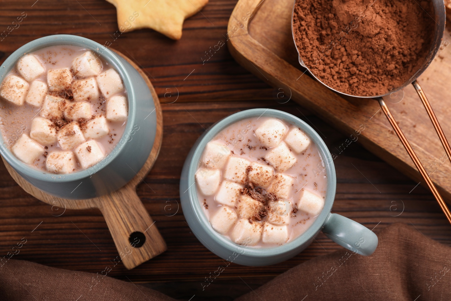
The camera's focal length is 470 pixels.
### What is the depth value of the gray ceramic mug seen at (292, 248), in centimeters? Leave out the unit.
28.5

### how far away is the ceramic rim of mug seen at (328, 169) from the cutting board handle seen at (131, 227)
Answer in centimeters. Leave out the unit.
15.0

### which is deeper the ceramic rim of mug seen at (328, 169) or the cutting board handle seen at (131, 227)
cutting board handle

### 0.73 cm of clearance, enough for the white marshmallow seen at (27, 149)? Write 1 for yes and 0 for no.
0

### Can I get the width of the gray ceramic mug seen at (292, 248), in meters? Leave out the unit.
0.128

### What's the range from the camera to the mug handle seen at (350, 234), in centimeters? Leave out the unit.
28.2

